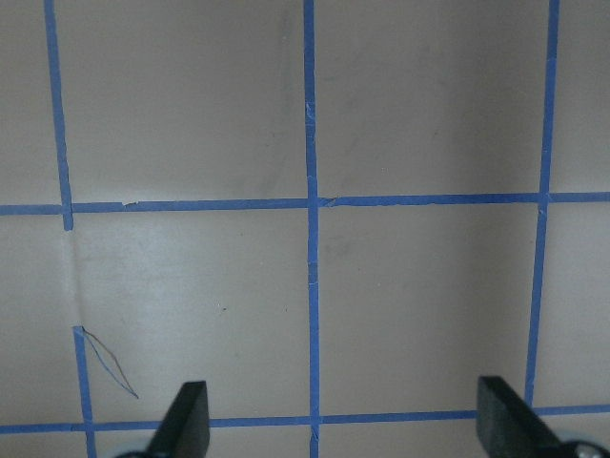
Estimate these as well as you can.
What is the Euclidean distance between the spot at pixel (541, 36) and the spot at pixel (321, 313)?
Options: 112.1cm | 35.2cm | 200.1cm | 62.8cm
35.2cm
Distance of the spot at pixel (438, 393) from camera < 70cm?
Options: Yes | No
Yes
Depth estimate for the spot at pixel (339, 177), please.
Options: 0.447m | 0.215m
0.447m
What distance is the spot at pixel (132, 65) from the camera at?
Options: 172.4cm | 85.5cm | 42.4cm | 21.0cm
42.4cm
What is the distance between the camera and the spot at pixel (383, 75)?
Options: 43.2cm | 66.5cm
43.2cm
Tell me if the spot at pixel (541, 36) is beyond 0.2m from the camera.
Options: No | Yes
Yes
